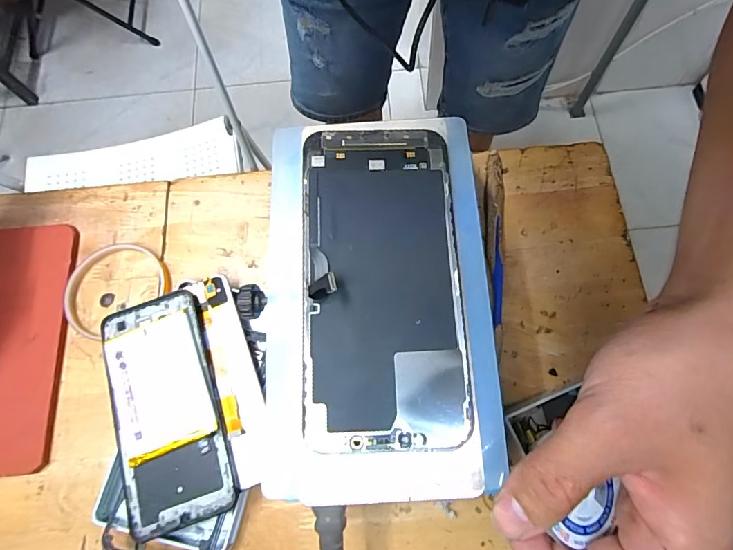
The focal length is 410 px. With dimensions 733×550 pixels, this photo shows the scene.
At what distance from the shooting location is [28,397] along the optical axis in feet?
1.074

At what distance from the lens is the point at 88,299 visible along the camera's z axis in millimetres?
359

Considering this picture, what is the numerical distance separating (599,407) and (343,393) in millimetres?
104

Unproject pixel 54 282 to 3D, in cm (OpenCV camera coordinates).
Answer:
(-25.9, 0.7, 35.9)

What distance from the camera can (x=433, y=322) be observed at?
0.628ft

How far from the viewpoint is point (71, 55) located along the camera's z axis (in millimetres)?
1345

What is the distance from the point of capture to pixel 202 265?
0.361m

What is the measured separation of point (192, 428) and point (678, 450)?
11.03 inches

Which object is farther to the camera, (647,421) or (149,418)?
(149,418)

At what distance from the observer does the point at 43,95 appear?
131.8 cm

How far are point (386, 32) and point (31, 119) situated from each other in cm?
125.7

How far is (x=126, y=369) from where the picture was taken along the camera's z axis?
0.310 meters

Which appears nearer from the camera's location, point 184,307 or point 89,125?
point 184,307

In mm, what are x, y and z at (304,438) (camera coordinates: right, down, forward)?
(-27, 72, 182)

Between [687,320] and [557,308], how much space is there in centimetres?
18.6

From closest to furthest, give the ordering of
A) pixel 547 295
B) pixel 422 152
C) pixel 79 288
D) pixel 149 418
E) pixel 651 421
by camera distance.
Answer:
pixel 651 421 → pixel 422 152 → pixel 149 418 → pixel 547 295 → pixel 79 288

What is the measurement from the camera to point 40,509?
307 mm

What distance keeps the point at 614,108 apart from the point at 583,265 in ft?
4.030

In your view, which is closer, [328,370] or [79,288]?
[328,370]

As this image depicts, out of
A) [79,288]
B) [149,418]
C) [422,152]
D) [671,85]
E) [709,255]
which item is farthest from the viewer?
[671,85]

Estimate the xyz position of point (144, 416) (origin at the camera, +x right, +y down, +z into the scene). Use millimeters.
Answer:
(-155, 100, 298)

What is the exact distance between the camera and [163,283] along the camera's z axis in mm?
357
